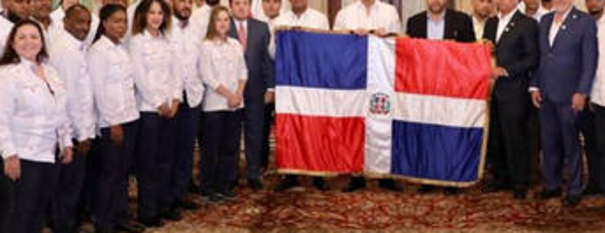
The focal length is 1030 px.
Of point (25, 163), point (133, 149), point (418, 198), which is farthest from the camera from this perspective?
point (418, 198)

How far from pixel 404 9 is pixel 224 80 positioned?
6052 millimetres

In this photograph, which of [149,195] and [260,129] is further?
[260,129]

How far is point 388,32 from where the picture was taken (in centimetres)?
726

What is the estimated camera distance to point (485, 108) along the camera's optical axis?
704cm

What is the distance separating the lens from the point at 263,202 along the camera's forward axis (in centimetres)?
688

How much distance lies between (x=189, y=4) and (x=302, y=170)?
1528mm

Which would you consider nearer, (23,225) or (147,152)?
(23,225)

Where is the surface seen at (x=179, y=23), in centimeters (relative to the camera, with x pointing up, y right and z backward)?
(59, -78, -654)

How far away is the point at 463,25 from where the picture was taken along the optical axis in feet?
23.8

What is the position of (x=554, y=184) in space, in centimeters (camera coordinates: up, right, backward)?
(-46, 170, -683)

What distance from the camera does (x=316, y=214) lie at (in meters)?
6.45

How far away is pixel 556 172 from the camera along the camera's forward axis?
22.4 feet

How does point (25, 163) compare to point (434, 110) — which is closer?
point (25, 163)

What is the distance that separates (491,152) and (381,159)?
32.4 inches

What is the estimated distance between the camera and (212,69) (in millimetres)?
6646

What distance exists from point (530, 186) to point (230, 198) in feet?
7.09

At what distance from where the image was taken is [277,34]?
725cm

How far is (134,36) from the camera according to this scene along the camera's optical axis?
232 inches

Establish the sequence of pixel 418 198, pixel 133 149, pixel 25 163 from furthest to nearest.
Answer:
pixel 418 198
pixel 133 149
pixel 25 163

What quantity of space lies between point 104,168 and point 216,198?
4.63ft

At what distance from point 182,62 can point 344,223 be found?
1402 mm

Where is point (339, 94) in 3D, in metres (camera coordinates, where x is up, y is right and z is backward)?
(0.16, 0.26, -7.26)
